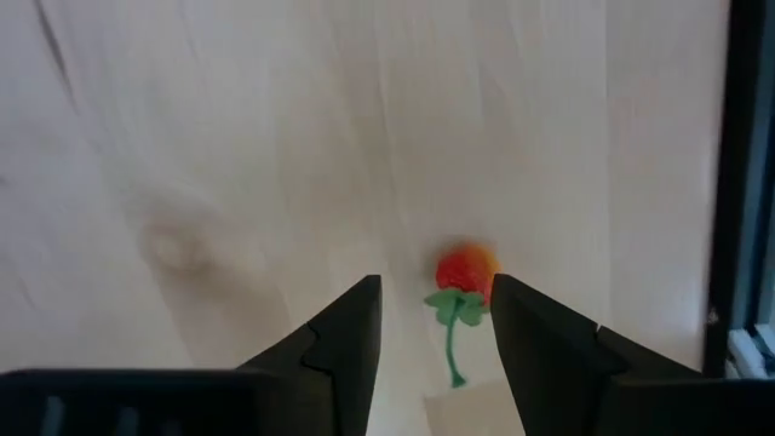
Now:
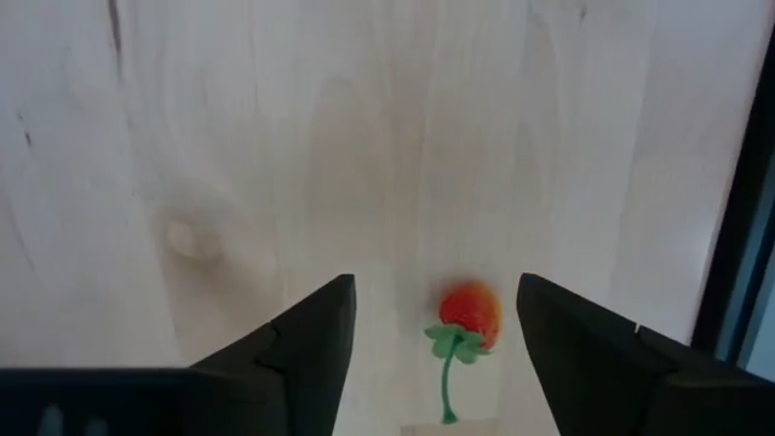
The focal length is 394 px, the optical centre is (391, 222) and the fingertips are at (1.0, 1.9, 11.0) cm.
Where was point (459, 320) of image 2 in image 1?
[455, 282]
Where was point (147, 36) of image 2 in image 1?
[88, 56]
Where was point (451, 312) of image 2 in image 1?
[446, 276]
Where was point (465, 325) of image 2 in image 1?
[461, 286]
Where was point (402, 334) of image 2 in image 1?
[403, 307]
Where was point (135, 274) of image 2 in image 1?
[133, 294]
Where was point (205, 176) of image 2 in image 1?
[179, 186]
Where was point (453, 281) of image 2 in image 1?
[445, 245]
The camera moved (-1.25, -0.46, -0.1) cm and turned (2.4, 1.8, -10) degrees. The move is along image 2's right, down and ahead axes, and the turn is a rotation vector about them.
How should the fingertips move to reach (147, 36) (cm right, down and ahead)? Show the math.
Same point in image 1: (88, 56)
Lens distortion: small
Corrected for the turn = (88, 56) rotated by (-2.4, -1.8, 10) degrees = (107, 20)
Shift in x = 107 − 147 = -40 px
Pixels from centre = 107 − 391 = -284 px
Depth = (focal length × move right − pixels from centre × move ahead) / shift = (394 × (-1.25) − (-284) × (-0.1)) / (-40) = (-492.5 − 28.4) / (-40) = -520.9 / (-40) = 13.0 cm
Right of the camera ≈ -8.2 cm
Down from the camera ≈ -6.2 cm
From the fingertips = (right, down, depth) − fingertips = (-8.2, -6.2, 13.0) − (1.0, 1.9, 11.0) = (-9.2, -8.1, 2.0) cm
Would closing now pinch that exact spot? no
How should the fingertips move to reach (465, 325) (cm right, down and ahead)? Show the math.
Same point in image 1: (461, 286)
Lens distortion: small
Corrected for the turn = (461, 286) rotated by (-2.4, -1.8, 10) degrees = (435, 313)
Shift in x = 435 − 465 = -30 px
Pixels from centre = 435 − 391 = 44 px
Depth = (focal length × move right − pixels from centre × move ahead) / shift = (394 × (-1.25) − 44 × (-0.1)) / (-30) = (-492.5 − (-4.4)) / (-30) = -488.1 / (-30) = 16.3 cm
Right of the camera = (x − centre x) × depth / focal length = (465 − 391) × 16.3 / 394 = 3.1 cm
Down from the camera = (y − centre y) × depth / focal length = (325 − 222) × 16.3 / 394 = 4.3 cm
From the fingertips = (right, down, depth) − fingertips = (3.1, 4.3, 16.3) − (1.0, 1.9, 11.0) = (2.1, 2.4, 5.3) cm
Would closing now pinch that exact spot? no
